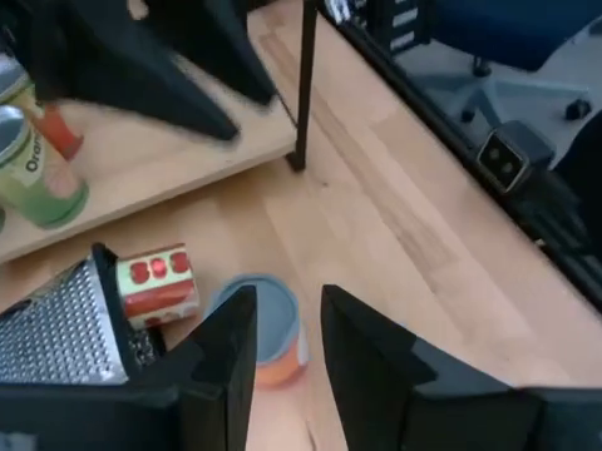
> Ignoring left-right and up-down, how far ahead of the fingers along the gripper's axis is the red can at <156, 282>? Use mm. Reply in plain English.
189 mm forward.
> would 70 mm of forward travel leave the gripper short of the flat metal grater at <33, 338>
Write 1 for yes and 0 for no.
1
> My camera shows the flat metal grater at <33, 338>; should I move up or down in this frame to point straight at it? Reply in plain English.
Move the hand down.
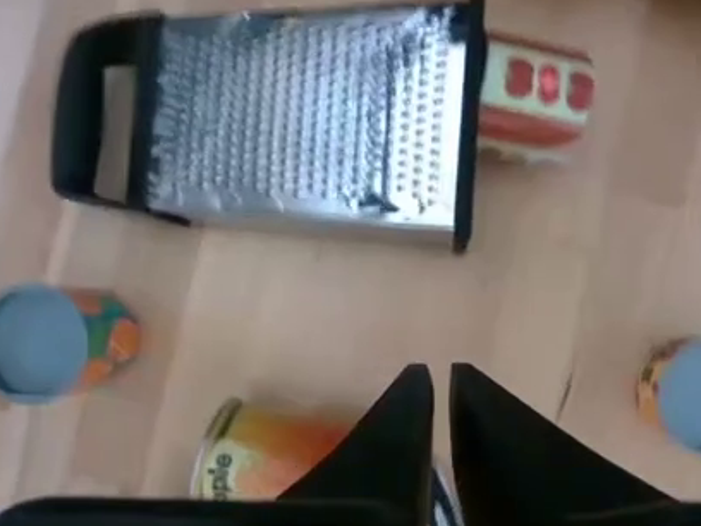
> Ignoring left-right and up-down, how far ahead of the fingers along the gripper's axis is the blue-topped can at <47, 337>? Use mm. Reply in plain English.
168 mm forward.
